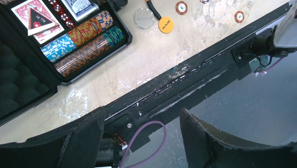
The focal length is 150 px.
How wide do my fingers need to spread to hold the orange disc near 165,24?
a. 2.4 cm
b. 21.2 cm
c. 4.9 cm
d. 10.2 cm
c. 4.9 cm
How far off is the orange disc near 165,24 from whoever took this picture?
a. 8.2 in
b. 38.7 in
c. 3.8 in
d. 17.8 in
d. 17.8 in
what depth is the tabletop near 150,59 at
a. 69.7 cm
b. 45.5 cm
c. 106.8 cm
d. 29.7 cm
b. 45.5 cm
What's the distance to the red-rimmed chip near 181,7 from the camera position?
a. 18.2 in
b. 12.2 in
a. 18.2 in
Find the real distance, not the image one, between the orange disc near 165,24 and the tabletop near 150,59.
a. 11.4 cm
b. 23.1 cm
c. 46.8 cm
a. 11.4 cm
